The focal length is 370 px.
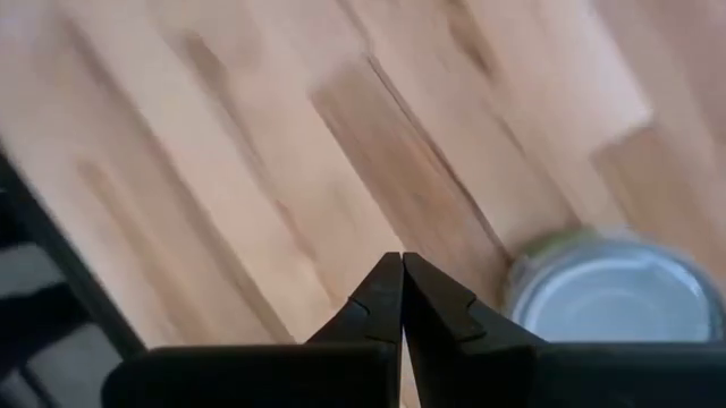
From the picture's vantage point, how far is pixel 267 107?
0.641ft

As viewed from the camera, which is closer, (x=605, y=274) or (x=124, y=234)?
(x=605, y=274)

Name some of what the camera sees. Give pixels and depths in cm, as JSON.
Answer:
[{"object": "silver-lidded can", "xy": [613, 297], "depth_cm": 15.3}]

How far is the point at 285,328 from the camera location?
0.22m

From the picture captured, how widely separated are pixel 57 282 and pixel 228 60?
190 mm

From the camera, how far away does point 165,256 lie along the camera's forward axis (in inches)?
8.75

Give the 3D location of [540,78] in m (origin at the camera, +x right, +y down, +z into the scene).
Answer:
(0.080, -0.059, 0.171)

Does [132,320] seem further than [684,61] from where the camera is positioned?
Yes

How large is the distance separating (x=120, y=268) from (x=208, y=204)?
7.7 centimetres

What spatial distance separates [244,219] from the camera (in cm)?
20.9

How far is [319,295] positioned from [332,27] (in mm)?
143

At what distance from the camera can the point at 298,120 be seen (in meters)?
0.19

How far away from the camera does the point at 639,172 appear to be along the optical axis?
0.17 m

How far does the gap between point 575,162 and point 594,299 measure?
0.06 meters

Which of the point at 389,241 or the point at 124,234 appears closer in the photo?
the point at 389,241

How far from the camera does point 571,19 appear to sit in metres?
0.17

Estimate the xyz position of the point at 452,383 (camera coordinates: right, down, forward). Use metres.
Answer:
(0.014, 0.030, 0.060)

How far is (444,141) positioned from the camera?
183mm
